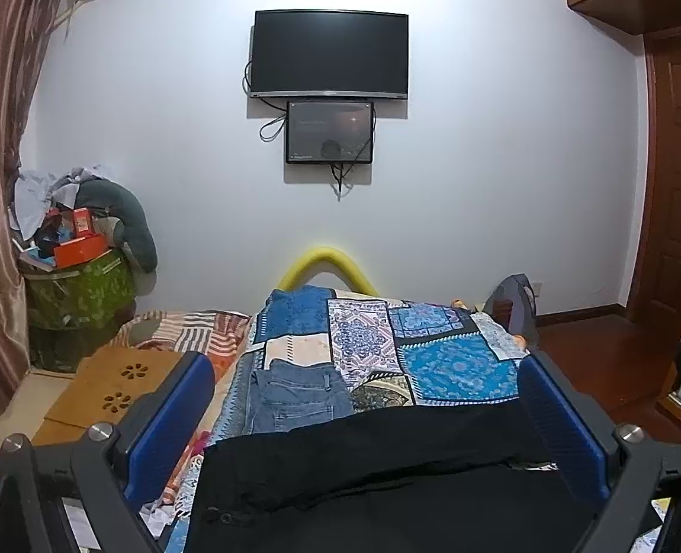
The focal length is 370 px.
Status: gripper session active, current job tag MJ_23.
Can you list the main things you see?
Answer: I see two screens on the wall, a patchwork cover, folded jeans, black fabric, a brown panel with flower-shaped cutouts, a yellow curved object, a grey bag, a piled-up green container, a curtain and a wooden door.
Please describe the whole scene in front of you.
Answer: I'm looking at a room with pale walls, where a patchwork cover is spread out with clothes lying on top. Two dark screens hang on the far wall with loose cables around the lower one. A heaped green container stands by the curtain on the left, and a wooden door is on the right.
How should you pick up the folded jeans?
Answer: I should pinch the thick folded denim firmly and lift slowly so it stays folded and the cover beneath isn't caught.
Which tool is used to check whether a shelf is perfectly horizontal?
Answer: A spirit level.
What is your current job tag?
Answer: My current job tag is MJ_23.
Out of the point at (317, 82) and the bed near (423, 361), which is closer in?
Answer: The bed near (423, 361).
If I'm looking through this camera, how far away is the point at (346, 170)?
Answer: 5.5 feet.
